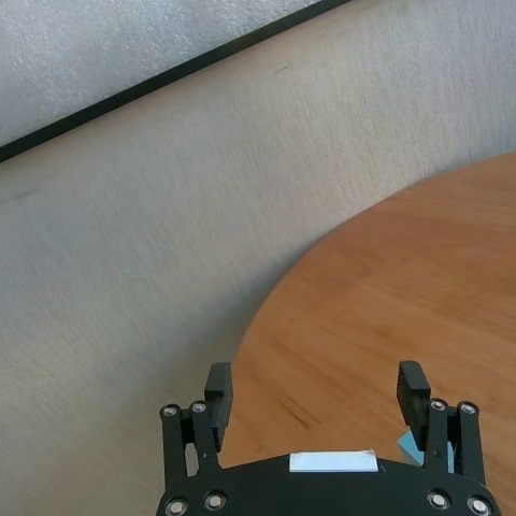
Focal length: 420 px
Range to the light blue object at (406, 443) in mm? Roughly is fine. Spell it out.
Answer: Two hundred forty-two millimetres
